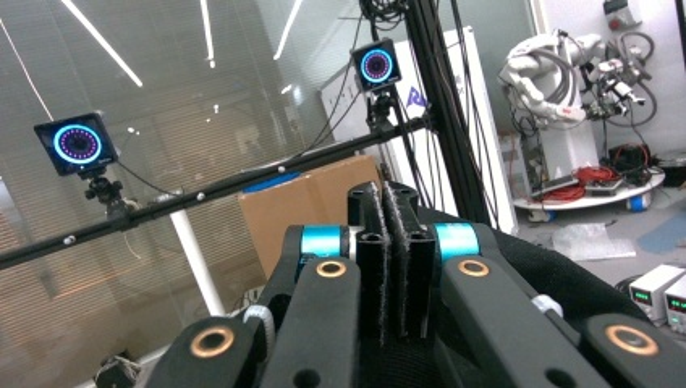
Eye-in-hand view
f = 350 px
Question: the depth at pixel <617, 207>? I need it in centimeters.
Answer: 237.0 centimeters

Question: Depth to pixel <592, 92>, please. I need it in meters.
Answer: 2.486 meters

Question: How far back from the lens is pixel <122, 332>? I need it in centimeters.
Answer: 232.1 centimeters

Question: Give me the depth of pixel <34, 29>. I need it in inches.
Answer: 80.4 inches

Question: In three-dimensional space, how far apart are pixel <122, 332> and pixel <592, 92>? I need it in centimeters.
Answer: 364.3 centimeters

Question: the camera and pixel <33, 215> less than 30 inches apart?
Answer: no

